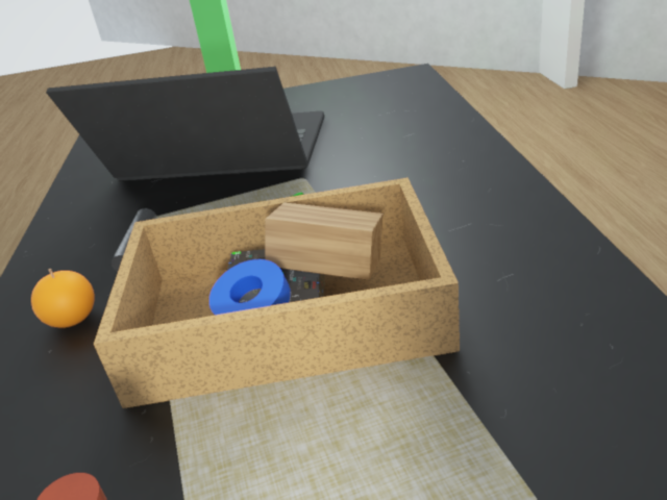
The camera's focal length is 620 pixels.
- At what distance from the camera does the laptop seen at (191,124) appear in centimeters? Digits only.
= 82.9
- Which has the lower depth value, pixel (59,229) or the block seen at (324,240)?
= block seen at (324,240)
- What's the camera depth reading for pixel (82,481) in centimeters? Digits only.
= 29.3
- If you stretched a string from the laptop seen at (191,124) straight to the block seen at (324,240), how long would it be in centimeters? Digits only.
= 34.5
